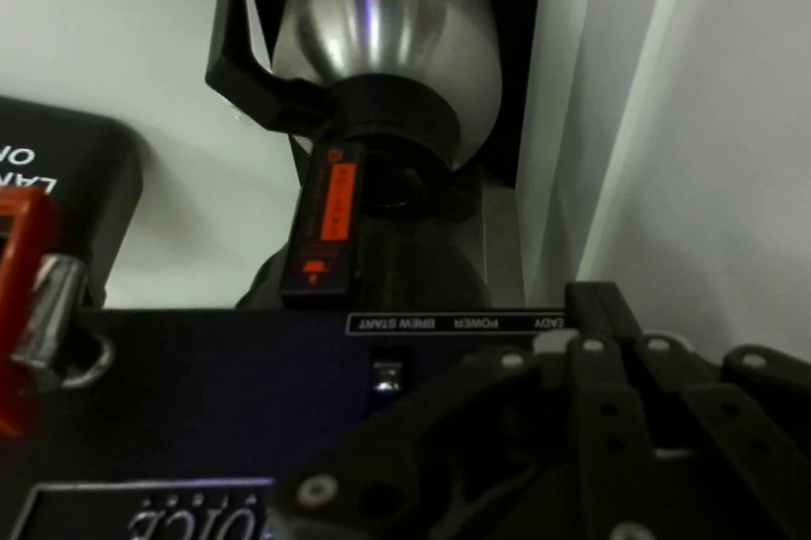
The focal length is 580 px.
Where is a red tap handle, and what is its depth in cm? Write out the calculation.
Position in the image: (5, 404)
Endpoints: (16, 188), (16, 435)
Size in the image = 435 - 188 = 247 px
Actual size ≈ 6.5 cm
Distance from the camera = focal length · actual size / size in the image = 580 · 6.5 / 247 = 15.3 cm
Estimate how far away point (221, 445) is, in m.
0.173
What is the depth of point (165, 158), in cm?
58.3
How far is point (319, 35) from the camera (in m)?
0.379
